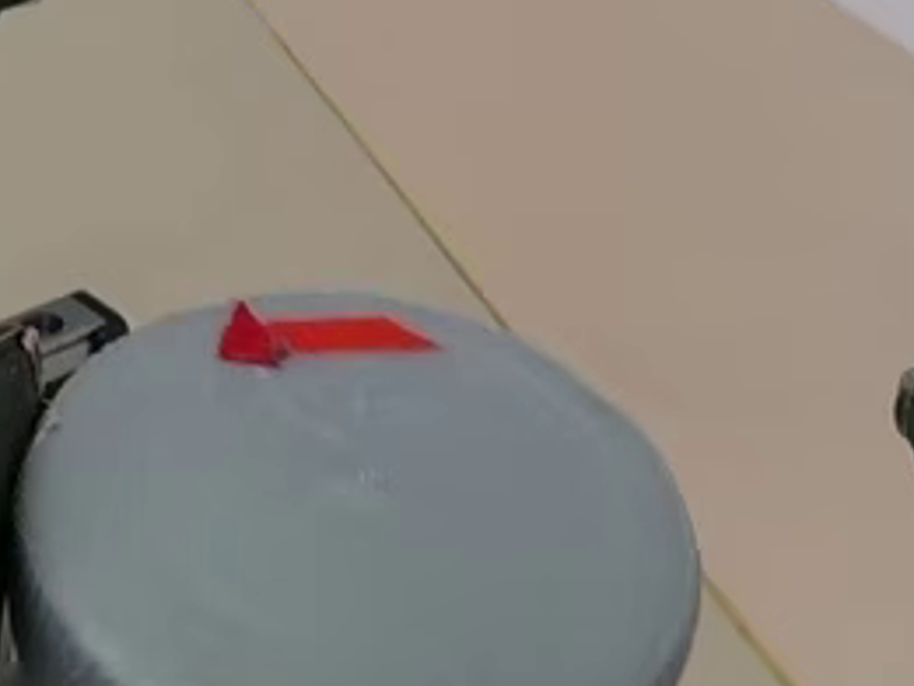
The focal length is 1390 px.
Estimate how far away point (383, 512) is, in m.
0.088
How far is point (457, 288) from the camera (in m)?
0.470
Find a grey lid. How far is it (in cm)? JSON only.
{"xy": [348, 537], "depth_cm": 8.6}
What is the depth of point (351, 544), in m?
0.085
